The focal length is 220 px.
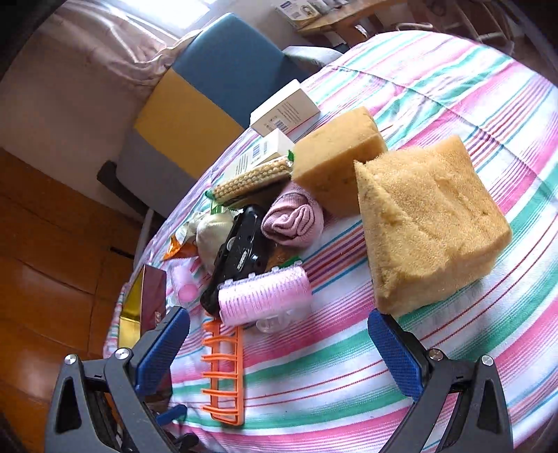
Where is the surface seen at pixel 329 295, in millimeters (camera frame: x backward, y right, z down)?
(-158, 39, 39)

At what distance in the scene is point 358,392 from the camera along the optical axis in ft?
0.360

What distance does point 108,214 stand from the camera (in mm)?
1351

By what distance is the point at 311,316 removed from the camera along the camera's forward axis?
162mm

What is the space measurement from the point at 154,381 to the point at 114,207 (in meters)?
1.918

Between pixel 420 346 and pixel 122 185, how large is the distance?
1551 millimetres

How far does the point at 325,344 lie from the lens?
5.59 inches

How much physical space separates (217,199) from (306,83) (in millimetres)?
324

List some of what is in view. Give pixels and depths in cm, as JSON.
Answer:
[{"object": "corn-cob brush", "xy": [255, 177], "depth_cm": 19.6}, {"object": "pink cloth", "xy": [292, 220], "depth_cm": 16.3}, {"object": "pink hair roller", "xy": [265, 298], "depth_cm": 14.0}]

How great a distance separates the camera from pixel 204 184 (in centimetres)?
45.5

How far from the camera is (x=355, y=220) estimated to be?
16.9 centimetres

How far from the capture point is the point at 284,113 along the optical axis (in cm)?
27.1

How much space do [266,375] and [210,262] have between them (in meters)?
0.138

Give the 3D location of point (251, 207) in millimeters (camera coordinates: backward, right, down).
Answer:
(-202, -25, -35)

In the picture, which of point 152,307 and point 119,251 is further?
point 119,251

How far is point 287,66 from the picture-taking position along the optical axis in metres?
0.668

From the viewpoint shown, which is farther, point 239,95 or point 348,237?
point 239,95

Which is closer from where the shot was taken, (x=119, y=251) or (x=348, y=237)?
(x=348, y=237)
